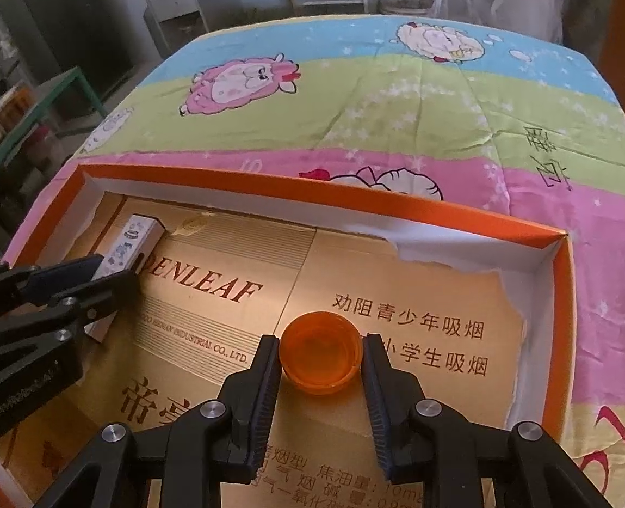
which one closer to camera, the spot at pixel x=546, y=86 or the spot at pixel x=244, y=405? Answer: The spot at pixel x=244, y=405.
From where this photo was taken, how far away is the spot at pixel x=526, y=180? Answer: About 16.3 centimetres.
Who's closer to the camera, the spot at pixel x=572, y=417 or the spot at pixel x=437, y=407? Answer: The spot at pixel x=437, y=407.
Estimate the real-world distance between the spot at pixel x=546, y=86 and the spot at pixel x=164, y=140. Answer: About 33.2 centimetres.
Find the depth of the spot at pixel x=164, y=140. Answer: About 24.9 centimetres.
